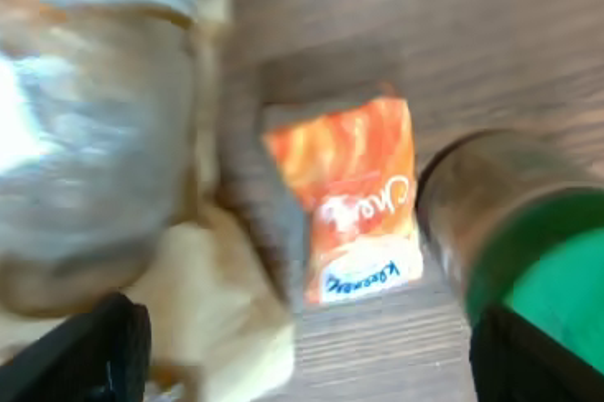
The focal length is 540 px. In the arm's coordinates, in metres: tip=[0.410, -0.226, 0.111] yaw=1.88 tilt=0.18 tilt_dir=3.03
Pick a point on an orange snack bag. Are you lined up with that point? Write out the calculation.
Orange snack bag: at (341, 152)
Where the gripper would land: (282, 158)
Offset right in the image ≈ 0.020 m
Offset up in the image ≈ 0.002 m
Image right, in the arm's axes = (cos(yaw), sin(yaw)) = (cos(1.88), sin(1.88)) = (-0.304, 0.953)
Image up, in the arm's axes = (-sin(yaw), cos(yaw)) = (-0.953, -0.304)
Move = offset right × image right + offset up × image up = 0.020 × (-0.304, 0.953) + 0.002 × (-0.953, -0.304) = (-0.008, 0.018) m
Goal = tip + move = (0.410, -0.226) + (-0.008, 0.018) = (0.402, -0.208) m
Length of the move = √((-0.008)² + 0.018²) = 0.01970 m
Lined up (within 0.02 m)? 0.01970 < 0.02, so yes
